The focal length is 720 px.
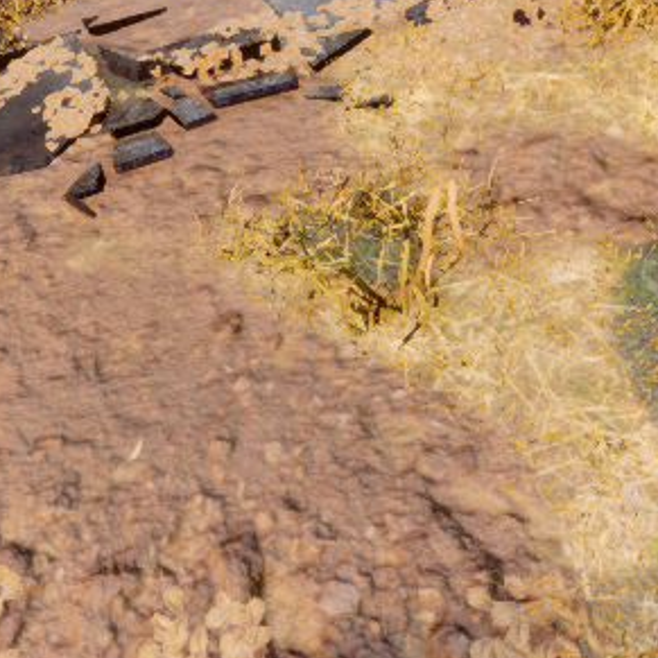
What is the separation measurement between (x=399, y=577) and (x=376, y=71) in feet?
17.6

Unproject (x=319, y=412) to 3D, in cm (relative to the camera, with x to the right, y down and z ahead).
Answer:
(-9, 53, 520)

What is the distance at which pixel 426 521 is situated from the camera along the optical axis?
4637mm

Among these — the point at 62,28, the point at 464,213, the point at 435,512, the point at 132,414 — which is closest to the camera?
the point at 435,512

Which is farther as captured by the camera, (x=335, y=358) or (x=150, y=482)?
(x=335, y=358)

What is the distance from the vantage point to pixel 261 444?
5033 mm

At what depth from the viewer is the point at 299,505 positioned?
469cm

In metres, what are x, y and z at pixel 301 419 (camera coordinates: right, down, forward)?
(-0.22, 0.57, 5.17)

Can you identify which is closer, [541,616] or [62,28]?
[541,616]

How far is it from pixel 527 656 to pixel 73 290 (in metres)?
4.39

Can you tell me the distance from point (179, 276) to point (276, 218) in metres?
1.08

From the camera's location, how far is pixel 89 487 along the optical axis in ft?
15.9

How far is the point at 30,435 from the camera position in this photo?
5.18m

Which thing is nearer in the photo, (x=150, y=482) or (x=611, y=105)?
(x=150, y=482)

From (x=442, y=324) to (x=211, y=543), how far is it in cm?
227

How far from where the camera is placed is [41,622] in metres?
4.32

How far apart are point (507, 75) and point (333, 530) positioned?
496 cm

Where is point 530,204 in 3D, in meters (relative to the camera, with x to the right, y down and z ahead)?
(1.66, -1.09, 6.31)

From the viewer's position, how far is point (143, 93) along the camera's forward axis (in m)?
8.30

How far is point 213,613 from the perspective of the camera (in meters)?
4.29

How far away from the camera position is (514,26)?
25.8 ft

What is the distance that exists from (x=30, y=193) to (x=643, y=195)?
585 cm

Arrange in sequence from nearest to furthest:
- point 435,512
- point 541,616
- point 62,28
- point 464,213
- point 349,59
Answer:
point 541,616 → point 435,512 → point 464,213 → point 349,59 → point 62,28
